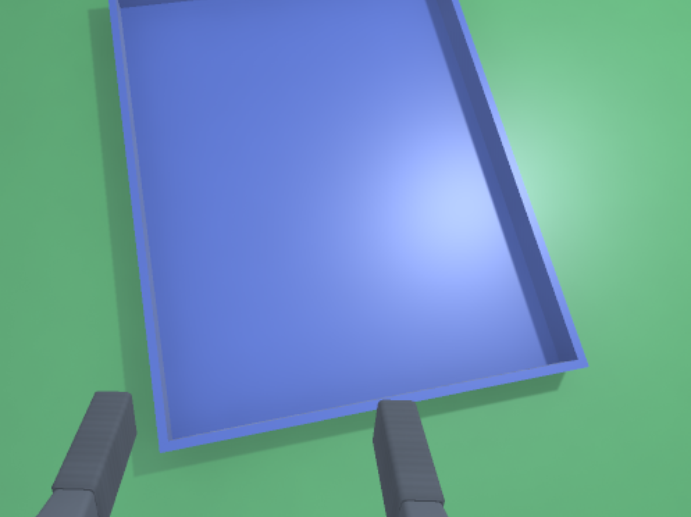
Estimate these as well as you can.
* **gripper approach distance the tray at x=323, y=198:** 17.2 cm
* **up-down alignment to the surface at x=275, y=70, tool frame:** Up by 5.0 cm
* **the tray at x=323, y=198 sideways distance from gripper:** Right by 2.9 cm
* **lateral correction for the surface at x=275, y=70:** Right by 0.1 cm
